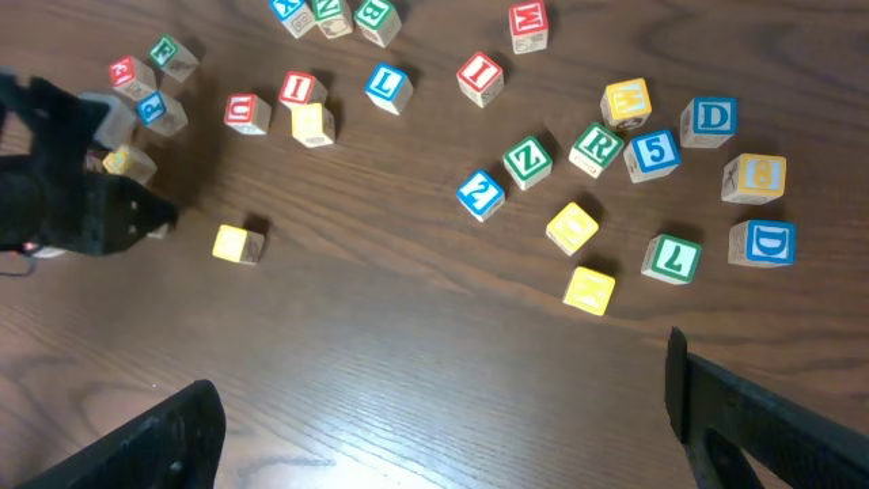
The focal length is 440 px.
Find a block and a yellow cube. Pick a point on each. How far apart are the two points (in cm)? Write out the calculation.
Block: pixel (752, 184), depth ≈ 32.6 cm
Yellow cube: pixel (589, 290), depth ≈ 33.9 cm
Difference in the image plane ≈ 14.3 cm
Depth difference = 33.9 − 32.6 = 1.3 cm
Distance = √(difference in the image plane² + depth difference²) = √(14.3² + 1.3²) = 14.4 cm
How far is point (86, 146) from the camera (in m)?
0.349
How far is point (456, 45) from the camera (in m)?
0.424
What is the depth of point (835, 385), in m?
0.323
